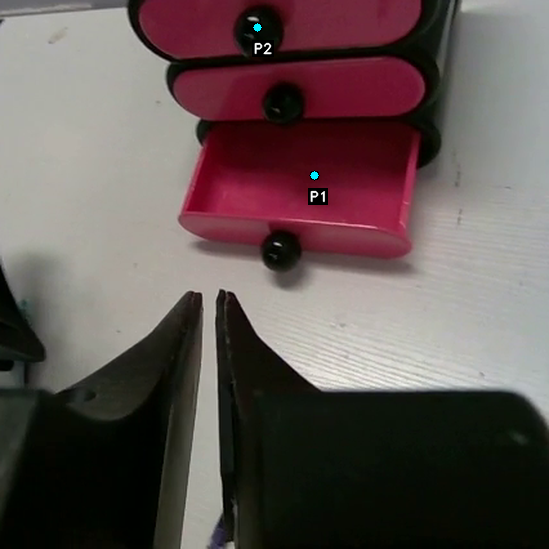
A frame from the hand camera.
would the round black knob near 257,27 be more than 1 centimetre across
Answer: yes
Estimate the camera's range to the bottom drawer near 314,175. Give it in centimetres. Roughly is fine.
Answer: 41 centimetres
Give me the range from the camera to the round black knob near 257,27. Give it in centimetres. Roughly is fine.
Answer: 29 centimetres
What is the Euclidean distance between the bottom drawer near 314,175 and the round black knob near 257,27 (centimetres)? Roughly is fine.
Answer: 15 centimetres
